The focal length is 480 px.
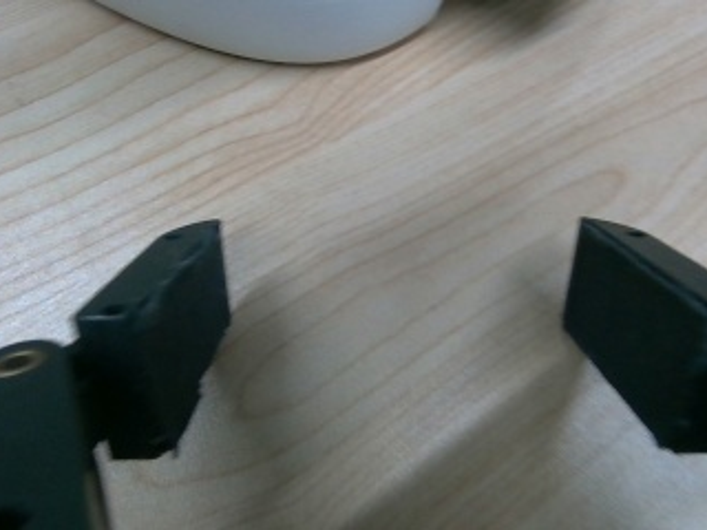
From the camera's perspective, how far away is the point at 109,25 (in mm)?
139

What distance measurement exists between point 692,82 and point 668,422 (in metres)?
0.107

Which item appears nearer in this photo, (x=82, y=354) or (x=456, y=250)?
(x=82, y=354)

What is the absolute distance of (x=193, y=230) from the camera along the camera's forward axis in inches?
3.43

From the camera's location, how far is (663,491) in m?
0.089

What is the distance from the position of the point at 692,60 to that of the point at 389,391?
0.417ft

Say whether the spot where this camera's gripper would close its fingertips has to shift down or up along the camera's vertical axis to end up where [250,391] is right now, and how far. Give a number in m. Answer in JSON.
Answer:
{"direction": "down", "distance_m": 0.030}

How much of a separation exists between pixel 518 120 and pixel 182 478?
0.114 meters

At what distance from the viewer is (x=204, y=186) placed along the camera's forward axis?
11.7 cm

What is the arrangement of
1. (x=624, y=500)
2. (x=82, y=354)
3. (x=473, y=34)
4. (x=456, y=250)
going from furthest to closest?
(x=473, y=34), (x=456, y=250), (x=624, y=500), (x=82, y=354)

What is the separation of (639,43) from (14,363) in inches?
6.48

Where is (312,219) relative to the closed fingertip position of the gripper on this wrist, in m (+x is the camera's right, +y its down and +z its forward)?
(-0.017, -0.006, 0.006)

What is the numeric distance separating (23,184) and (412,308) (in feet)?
0.323

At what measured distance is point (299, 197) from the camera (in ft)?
0.380

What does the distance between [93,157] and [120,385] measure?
0.257ft

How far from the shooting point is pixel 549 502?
0.089 m

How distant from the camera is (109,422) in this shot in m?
0.067

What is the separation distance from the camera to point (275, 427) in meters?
0.095

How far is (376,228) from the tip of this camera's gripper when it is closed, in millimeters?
7

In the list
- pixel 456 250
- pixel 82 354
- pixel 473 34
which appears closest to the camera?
pixel 82 354

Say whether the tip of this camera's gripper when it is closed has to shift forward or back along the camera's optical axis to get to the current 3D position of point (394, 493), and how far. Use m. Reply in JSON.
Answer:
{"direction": "back", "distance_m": 0.018}

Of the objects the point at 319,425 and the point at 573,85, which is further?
the point at 573,85

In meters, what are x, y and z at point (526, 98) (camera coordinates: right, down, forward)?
(0.047, -0.045, 0.127)

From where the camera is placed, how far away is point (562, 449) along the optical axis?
3.63 inches

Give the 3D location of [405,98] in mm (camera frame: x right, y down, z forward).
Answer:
(14, -45, 128)

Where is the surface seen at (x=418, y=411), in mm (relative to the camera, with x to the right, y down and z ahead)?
(13, 29, 96)

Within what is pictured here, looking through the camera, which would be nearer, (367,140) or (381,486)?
(381,486)
